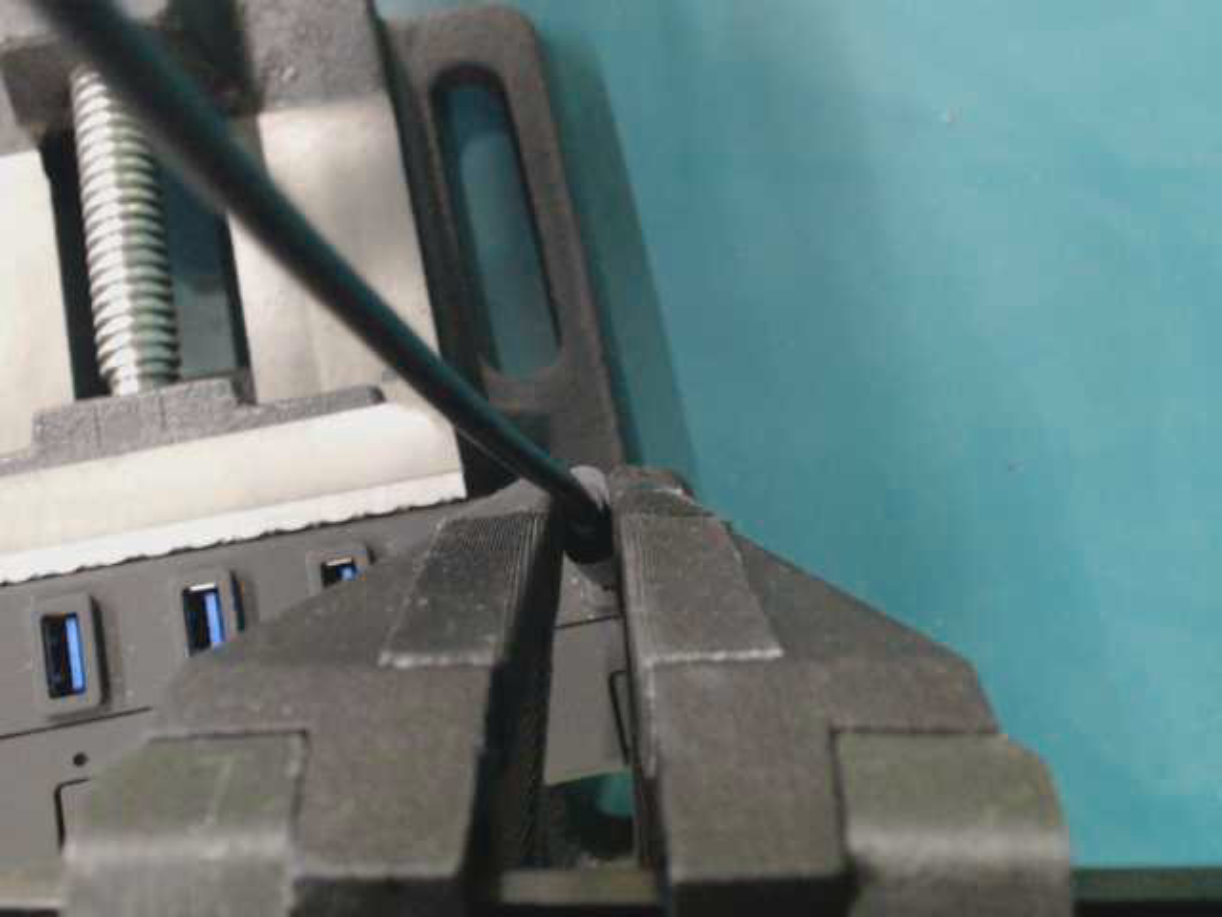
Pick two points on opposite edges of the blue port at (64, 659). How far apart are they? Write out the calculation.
True size: about 1.2 cm
Opposite edges: (60, 616), (68, 696)
Size in pixels = sqrt((68 - 60)^2 + (696 - 616)^2) = 80 px
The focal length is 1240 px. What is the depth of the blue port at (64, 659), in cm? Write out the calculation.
Depth = focal length * true size / size in pixels = 1240 * 1.2 / 80 = 18.6 cm
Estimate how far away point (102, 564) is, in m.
0.195
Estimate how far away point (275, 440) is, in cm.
20.1
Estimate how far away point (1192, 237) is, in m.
0.276
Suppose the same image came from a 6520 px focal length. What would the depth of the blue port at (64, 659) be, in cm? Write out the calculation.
Depth = focal length * true size / size in pixels = 6520 * 1.2 / 80 = 97.8 cm
